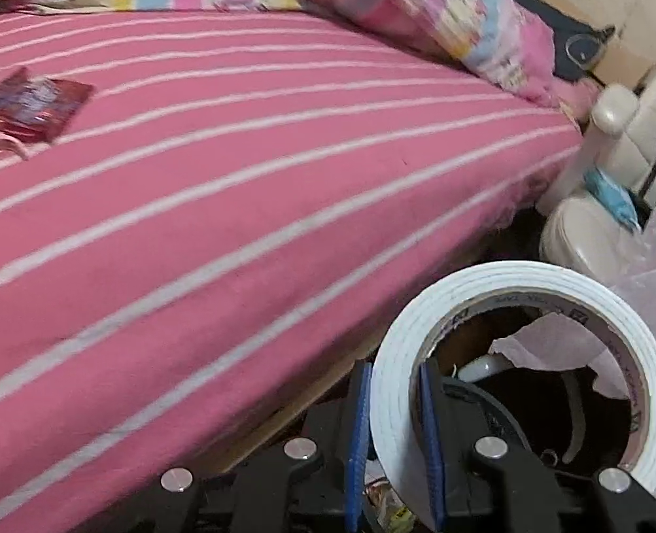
Where in the image do you see a white tape roll, and how far from the camera (in cm)?
=> column 647, row 369, 9.8 centimetres
Quick one: the spot at pixel column 157, row 178 or the spot at pixel column 435, row 299, which is farther out from the camera?
=> spot at pixel column 157, row 178
Can the camera see the pink striped bed right now?
=> Yes
camera to the spot at pixel column 343, row 59 longer than camera to the spot at pixel column 456, row 60?
=> No
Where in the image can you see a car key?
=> Not in frame
